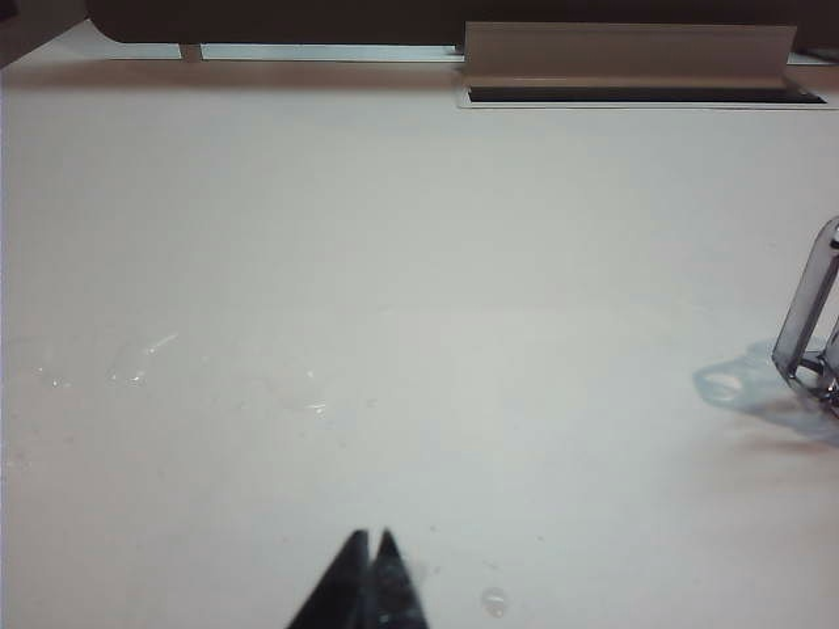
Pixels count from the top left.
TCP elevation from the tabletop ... 4.6 inches.
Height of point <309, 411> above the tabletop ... 0.0 inches.
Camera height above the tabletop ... 8.1 inches.
